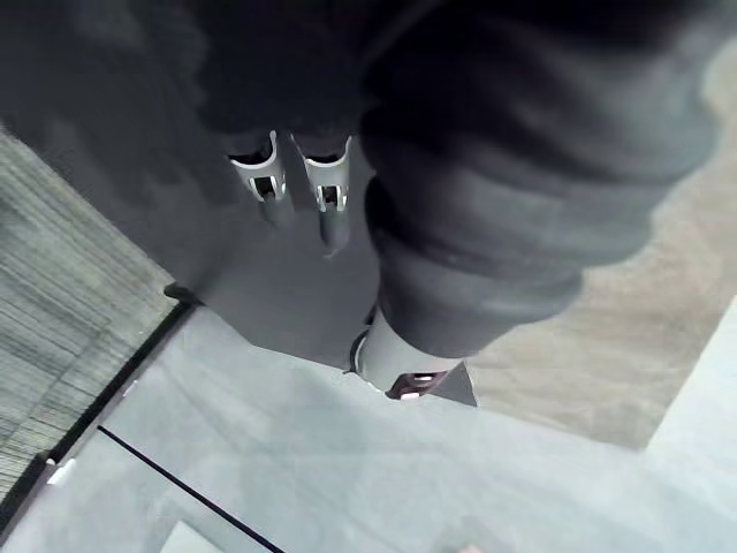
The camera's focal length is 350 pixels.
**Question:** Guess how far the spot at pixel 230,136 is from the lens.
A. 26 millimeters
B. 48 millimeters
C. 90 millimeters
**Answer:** C

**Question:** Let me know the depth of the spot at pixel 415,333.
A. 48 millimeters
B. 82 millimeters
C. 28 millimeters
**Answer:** B

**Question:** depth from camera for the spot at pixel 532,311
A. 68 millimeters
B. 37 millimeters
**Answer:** A

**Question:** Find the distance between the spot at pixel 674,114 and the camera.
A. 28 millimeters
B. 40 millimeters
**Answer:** B

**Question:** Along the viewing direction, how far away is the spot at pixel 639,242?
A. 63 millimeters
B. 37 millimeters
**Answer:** A

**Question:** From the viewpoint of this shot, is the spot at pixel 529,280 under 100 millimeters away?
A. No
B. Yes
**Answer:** B

